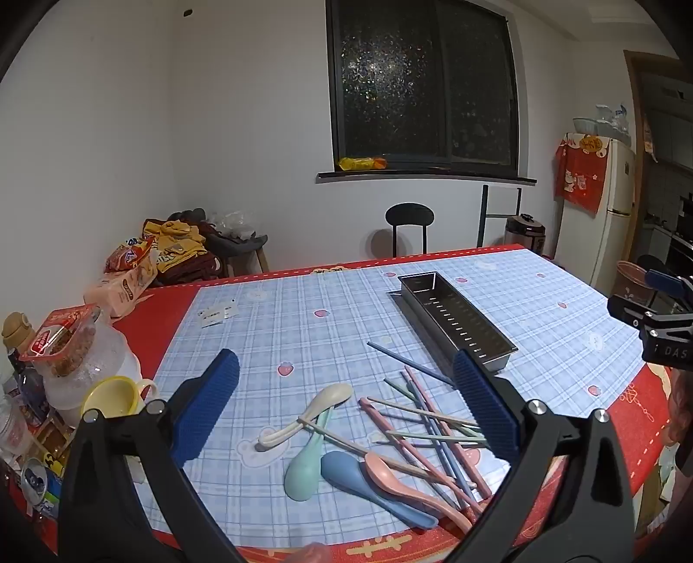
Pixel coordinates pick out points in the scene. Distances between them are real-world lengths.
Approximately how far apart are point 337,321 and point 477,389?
0.43 metres

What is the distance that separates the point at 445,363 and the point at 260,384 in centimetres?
28.4

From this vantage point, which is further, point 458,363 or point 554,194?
point 554,194

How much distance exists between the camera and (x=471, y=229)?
161.0 centimetres

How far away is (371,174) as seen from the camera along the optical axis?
1345mm

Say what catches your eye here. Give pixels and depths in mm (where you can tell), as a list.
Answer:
- black chair [409,221]: 1298 mm
- cream spoon [321,403]: 312 mm
- blue checked tablecloth [277,329]: 482 mm
- yellow cup [113,396]
- slotted metal tray [459,320]: 477 mm
- pink spoon [381,474]: 216 mm

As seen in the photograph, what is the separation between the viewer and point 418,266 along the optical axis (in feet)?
2.30

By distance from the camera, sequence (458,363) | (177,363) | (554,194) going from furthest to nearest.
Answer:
(554,194) → (177,363) → (458,363)

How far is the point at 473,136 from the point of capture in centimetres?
147.6

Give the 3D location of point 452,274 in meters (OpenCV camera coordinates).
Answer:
(0.272, -0.008, 0.649)

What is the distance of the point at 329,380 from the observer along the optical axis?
0.37 m

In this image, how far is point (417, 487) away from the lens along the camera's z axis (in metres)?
0.21

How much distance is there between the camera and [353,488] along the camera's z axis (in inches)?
8.32

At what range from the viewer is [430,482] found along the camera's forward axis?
0.21 m

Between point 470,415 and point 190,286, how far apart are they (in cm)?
71.8

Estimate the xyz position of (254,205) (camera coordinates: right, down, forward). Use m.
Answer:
(-0.477, -0.374, 1.287)

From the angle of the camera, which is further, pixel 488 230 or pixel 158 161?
pixel 488 230

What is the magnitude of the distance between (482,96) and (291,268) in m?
1.73
